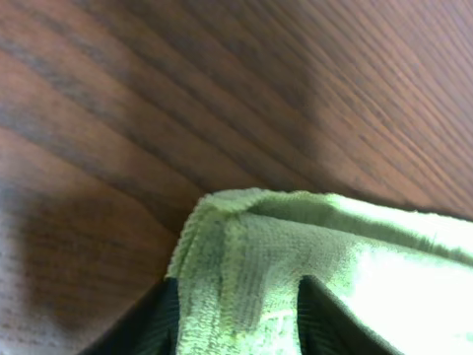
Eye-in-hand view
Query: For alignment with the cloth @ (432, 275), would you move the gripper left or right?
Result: right
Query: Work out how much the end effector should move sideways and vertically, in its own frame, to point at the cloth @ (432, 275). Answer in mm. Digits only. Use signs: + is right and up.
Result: 108, -50
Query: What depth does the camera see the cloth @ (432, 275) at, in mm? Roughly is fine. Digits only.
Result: 170
